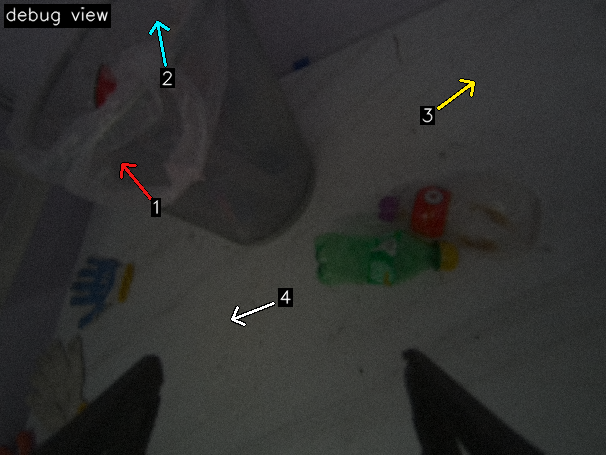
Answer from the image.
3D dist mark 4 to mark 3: 47.6 centimetres
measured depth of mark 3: 37.7 centimetres
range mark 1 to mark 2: 24.3 centimetres
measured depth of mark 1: 17.7 centimetres
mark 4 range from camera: 39.4 centimetres
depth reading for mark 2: 30.3 centimetres
